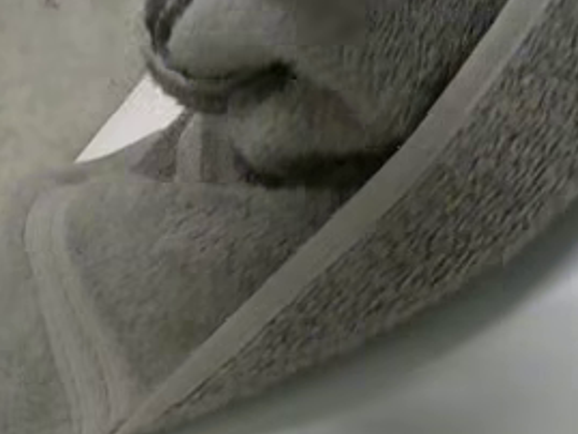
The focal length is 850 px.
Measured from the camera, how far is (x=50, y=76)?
0.716m

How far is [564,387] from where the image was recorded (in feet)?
0.620

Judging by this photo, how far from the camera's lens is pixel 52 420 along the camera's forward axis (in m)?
0.314

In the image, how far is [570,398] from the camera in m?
0.186

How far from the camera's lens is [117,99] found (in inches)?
29.88

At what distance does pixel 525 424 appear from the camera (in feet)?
0.622

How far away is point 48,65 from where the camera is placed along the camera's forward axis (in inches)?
28.28

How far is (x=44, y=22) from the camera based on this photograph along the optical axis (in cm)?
72.4
